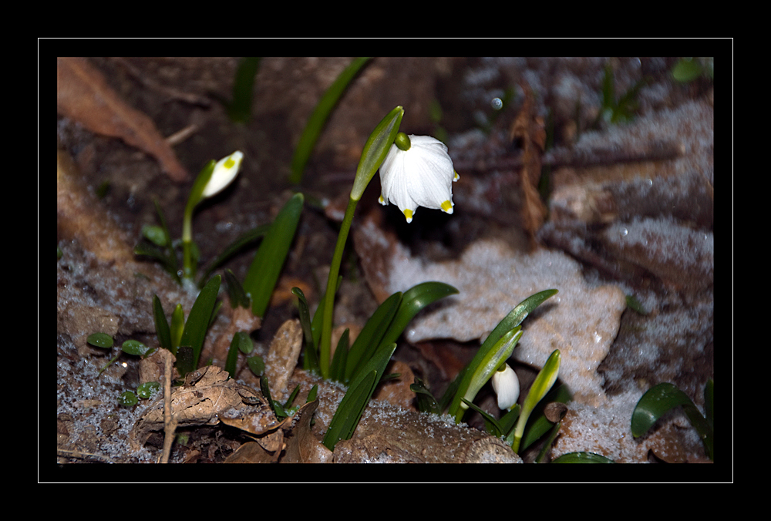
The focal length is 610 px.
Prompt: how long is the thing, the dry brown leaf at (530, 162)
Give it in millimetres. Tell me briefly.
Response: Around 82 mm long.

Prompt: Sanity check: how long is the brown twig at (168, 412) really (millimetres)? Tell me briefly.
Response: My estimate is 37 mm.

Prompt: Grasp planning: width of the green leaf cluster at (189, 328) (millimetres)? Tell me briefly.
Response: Roughly 22 mm.

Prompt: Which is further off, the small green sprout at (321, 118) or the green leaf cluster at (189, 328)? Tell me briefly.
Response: The more distant is the small green sprout.

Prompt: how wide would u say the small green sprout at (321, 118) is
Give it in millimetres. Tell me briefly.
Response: 8 mm

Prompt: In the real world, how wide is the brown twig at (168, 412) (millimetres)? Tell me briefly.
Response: It's about 3 mm across.

